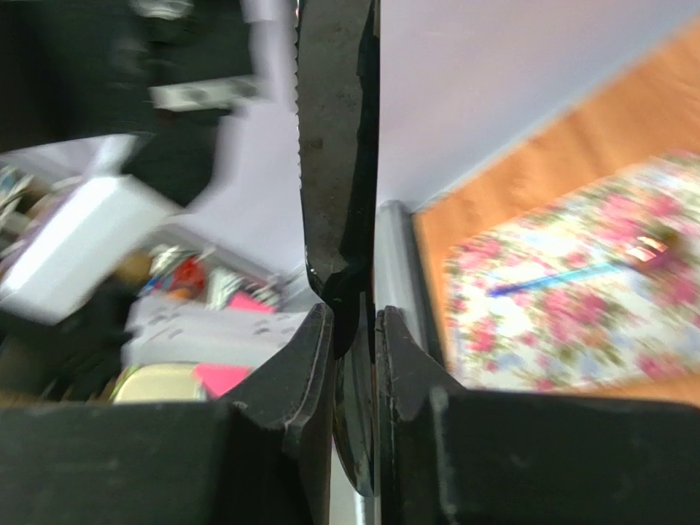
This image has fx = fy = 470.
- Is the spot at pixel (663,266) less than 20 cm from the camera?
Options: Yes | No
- No
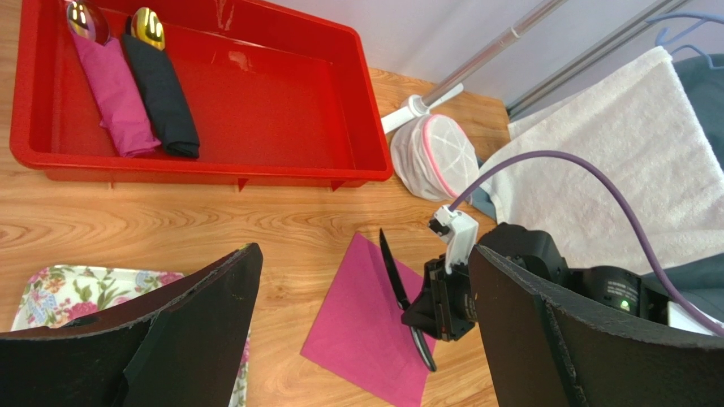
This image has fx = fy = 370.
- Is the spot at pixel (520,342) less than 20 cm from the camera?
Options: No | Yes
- Yes
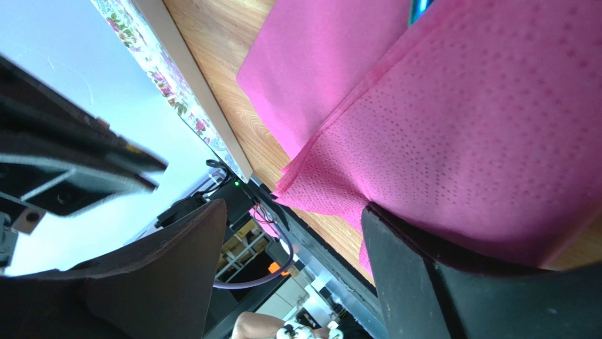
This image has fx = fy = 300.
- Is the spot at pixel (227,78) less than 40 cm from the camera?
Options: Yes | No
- Yes
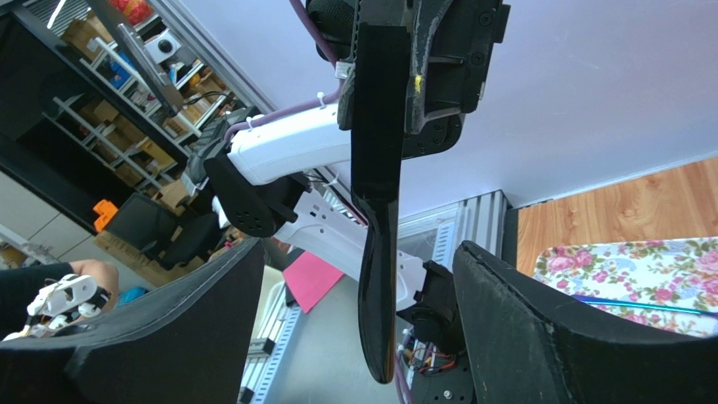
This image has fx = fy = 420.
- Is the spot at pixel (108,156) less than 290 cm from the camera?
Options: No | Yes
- No
